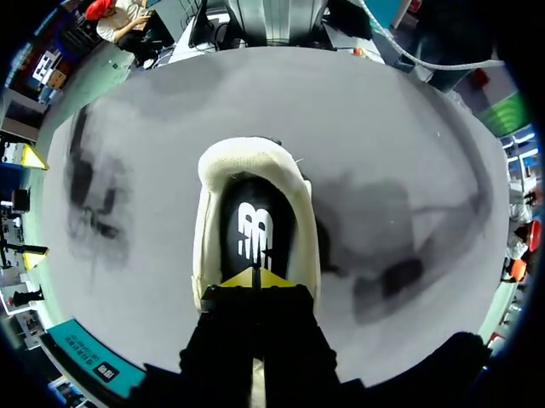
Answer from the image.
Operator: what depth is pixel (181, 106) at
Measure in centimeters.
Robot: Looks like 20.0 cm.
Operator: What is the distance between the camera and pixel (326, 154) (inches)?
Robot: It's roughly 7.2 in from the lens.
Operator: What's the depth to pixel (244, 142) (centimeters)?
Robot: The camera is 7.1 cm from pixel (244, 142).
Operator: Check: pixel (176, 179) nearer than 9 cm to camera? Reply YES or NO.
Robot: NO
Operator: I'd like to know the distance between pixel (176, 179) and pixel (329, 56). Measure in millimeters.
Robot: Best guess: 279 mm.
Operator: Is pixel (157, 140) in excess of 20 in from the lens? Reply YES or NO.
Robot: NO
